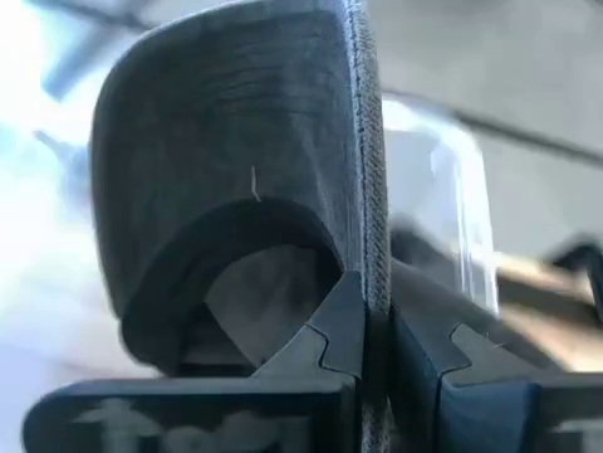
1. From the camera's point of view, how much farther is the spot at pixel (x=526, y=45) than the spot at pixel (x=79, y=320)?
approx. 141.0 cm
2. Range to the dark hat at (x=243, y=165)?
approx. 18.9 cm
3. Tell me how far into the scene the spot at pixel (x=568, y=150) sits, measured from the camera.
approx. 142.6 cm
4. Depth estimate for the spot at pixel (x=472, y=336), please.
approx. 6.7 cm
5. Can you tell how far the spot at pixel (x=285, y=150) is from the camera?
approx. 17.7 cm
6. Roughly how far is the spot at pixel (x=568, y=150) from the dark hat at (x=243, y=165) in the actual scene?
approx. 162.4 cm
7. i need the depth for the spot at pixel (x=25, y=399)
approx. 27.2 cm
